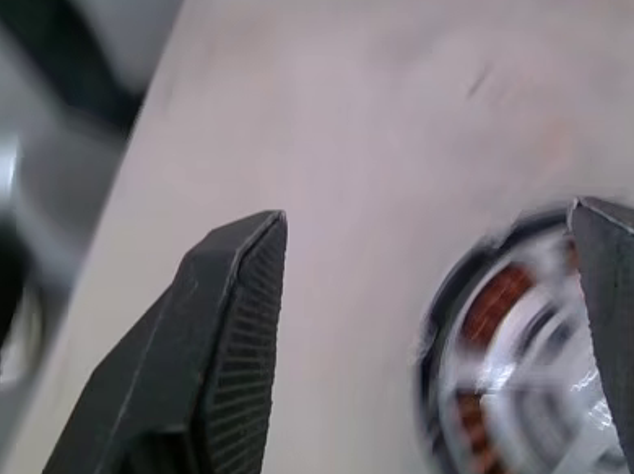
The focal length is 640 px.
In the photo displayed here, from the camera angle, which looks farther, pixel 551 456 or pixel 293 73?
pixel 293 73

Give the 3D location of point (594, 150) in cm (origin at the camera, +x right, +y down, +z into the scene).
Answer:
(8.3, -2.6, 18.5)

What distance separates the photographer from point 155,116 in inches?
9.04

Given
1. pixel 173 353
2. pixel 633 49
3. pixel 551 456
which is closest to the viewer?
pixel 173 353

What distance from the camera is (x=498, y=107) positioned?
19.9 cm

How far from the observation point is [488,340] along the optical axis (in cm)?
16.5

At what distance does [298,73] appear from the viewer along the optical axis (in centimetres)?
22.2

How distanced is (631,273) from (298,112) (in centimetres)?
15.1

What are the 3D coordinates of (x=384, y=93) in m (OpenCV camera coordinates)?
(0.022, -0.048, 0.211)

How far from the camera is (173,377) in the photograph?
65 millimetres

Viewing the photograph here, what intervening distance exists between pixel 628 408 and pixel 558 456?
0.081 m

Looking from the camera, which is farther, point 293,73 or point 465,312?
point 293,73

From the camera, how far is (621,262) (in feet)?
0.267

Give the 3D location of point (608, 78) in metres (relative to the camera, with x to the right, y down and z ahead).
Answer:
(0.093, -0.051, 0.195)

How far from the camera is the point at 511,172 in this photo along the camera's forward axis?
0.614ft

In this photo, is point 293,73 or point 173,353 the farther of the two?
point 293,73

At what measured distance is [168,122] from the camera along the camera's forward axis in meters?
0.227

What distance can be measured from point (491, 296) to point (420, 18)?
108mm

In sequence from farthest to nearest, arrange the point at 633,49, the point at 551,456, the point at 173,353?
the point at 633,49, the point at 551,456, the point at 173,353

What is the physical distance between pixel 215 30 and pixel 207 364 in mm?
199

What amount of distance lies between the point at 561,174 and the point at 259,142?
0.316ft

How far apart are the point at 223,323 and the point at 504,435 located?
10.9cm

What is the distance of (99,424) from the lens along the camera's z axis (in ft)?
0.210
